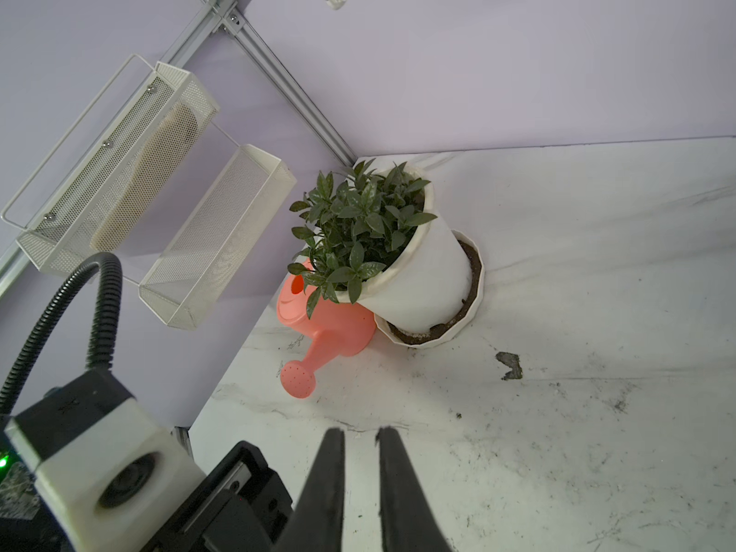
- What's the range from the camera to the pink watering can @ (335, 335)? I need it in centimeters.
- 41.6 cm
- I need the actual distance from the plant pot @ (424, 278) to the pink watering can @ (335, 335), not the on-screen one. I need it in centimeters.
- 15.8 cm
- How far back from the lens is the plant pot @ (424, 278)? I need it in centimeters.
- 31.9 cm
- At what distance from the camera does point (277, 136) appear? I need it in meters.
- 0.669 m
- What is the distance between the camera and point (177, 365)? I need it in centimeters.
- 66.4 cm
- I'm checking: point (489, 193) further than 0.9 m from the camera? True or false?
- False
